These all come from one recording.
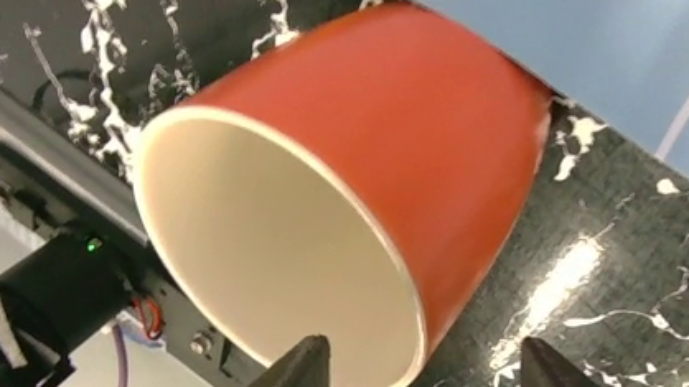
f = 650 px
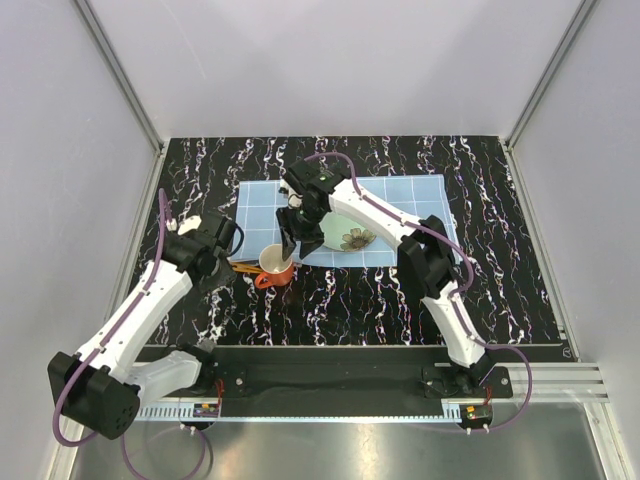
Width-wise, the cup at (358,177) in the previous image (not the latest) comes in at 2.9 in.
